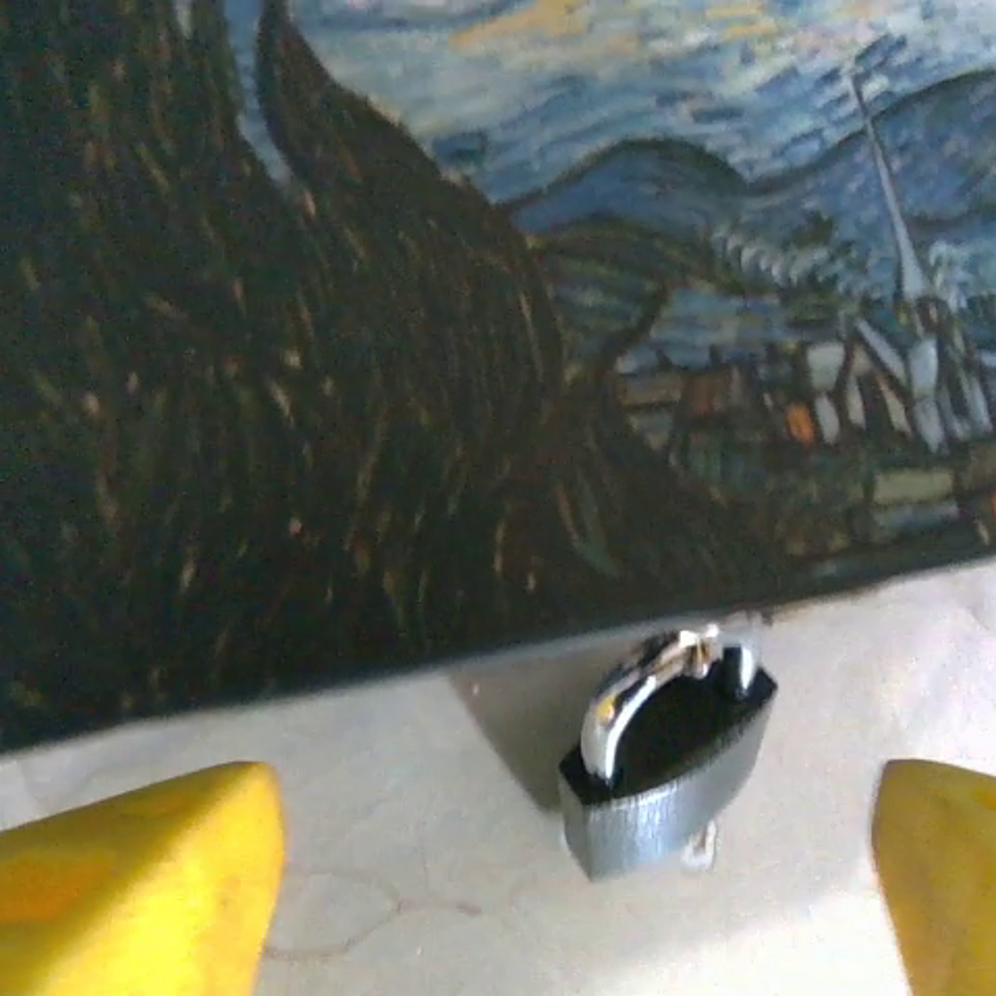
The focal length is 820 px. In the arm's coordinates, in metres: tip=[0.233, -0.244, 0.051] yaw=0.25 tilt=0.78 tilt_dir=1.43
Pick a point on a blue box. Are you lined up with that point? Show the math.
Blue box: pixel (540, 312)
Where the gripper would land if lowered straight down: (494, 784)
Offset right in the picture ≈ -0.018 m (measured parallel to the ground, though from here the point appears right of the landing spot)
Offset up in the picture ≈ 0.039 m
Picture right, in the arm's axes = (cos(yaw), sin(yaw)) = (cos(0.25), sin(0.25)) = (0.969, 0.247)
Picture up, in the arm's axes = (-sin(yaw), cos(yaw)) = (-0.247, 0.969)
Move = offset right × picture right + offset up × picture up = -0.018 × (0.969, 0.247) + 0.039 × (-0.247, 0.969) = (-0.027, 0.033) m
Target = tip + move = (0.233, -0.244) + (-0.027, 0.033) = (0.206, -0.211) m
Distance to move = √((-0.027)² + 0.033²) = 0.043 m
Lined up (within 0.02 m)? 0.043 ≥ 0.02, so no
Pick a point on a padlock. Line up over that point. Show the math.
Padlock: pixel (665, 758)
Where the gripper would land if lowered straight down: (494, 784)
Offset right in the picture ≈ 0.015 m
Offset up in the picture ≈ 0.005 m
Picture right, in the arm's axes = (cos(yaw), sin(yaw)) = (cos(0.25), sin(0.25)) = (0.969, 0.247)
Picture up, in the arm's axes = (-sin(yaw), cos(yaw)) = (-0.247, 0.969)
Move = offset right × picture right + offset up × picture up = 0.015 × (0.969, 0.247) + 0.005 × (-0.247, 0.969) = (0.013, 0.009) m
Target = tip + move = (0.233, -0.244) + (0.013, 0.009) = (0.246, -0.235) m
Distance to move = √(0.013² + 0.009²) = 0.016 m
Lined up to begin with (within 0.02 m)? 0.016 < 0.02, so yes
